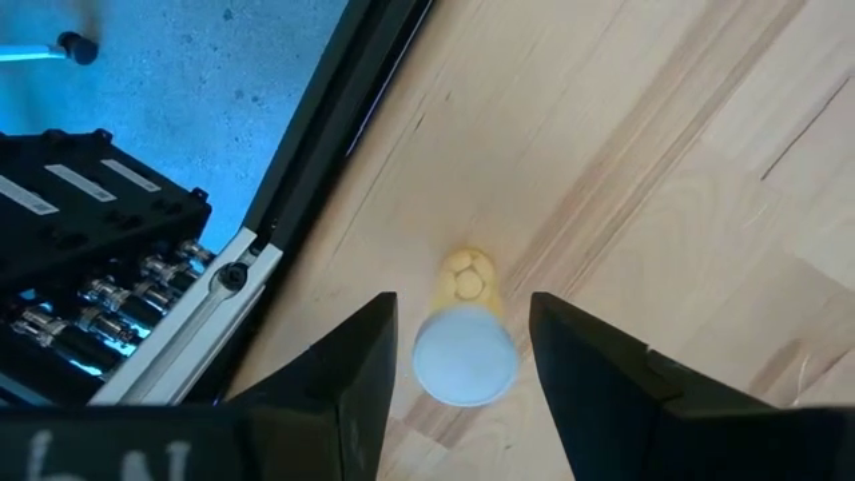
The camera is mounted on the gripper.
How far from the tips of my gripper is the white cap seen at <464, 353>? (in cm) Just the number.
1.0
